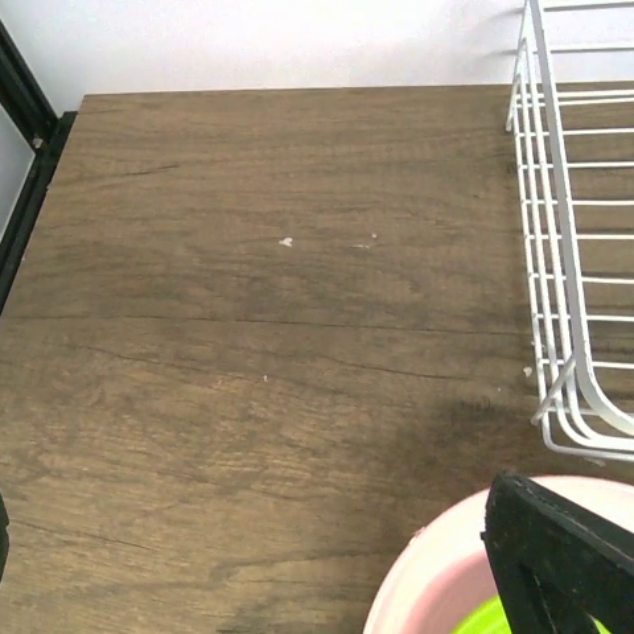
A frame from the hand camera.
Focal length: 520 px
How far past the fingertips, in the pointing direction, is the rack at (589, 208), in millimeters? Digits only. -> 288
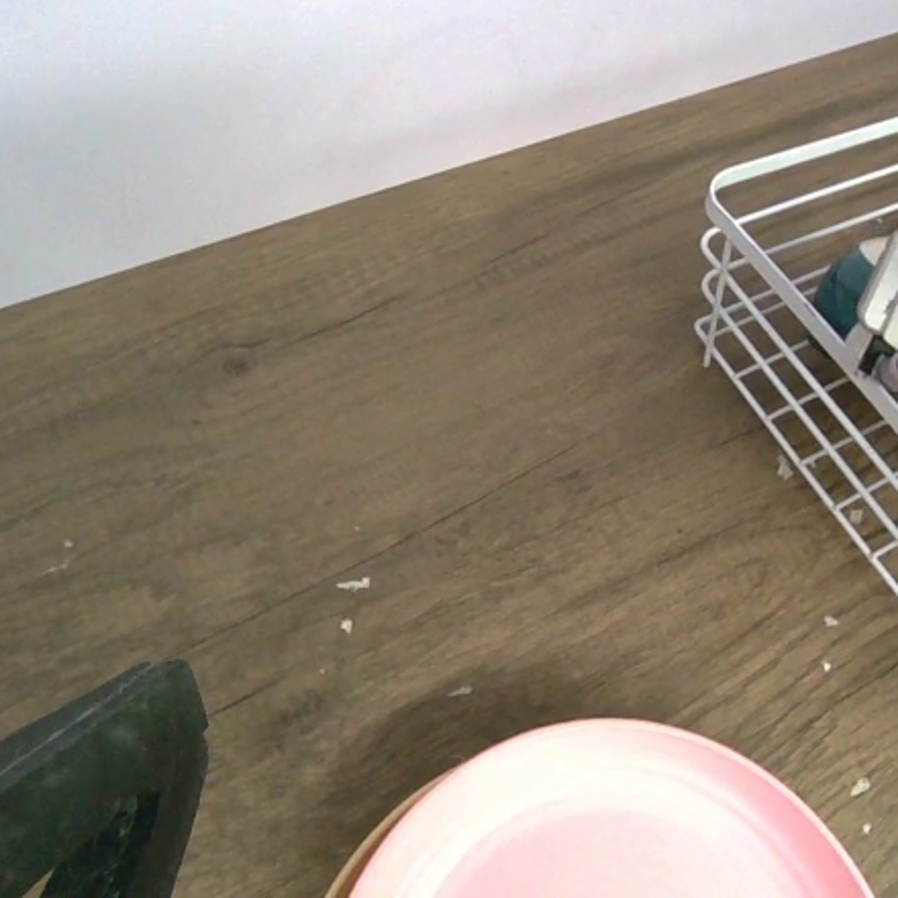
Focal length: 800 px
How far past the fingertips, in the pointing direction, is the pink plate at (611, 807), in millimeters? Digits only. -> 141
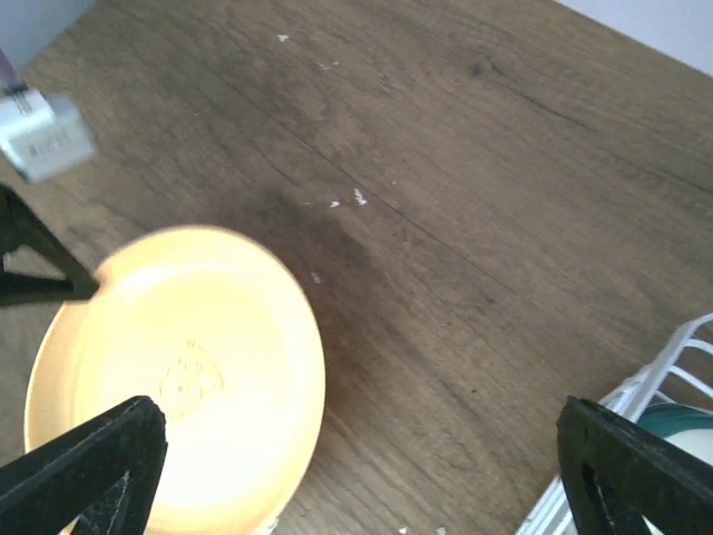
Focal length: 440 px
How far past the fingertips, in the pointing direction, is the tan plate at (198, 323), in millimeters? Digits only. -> 177
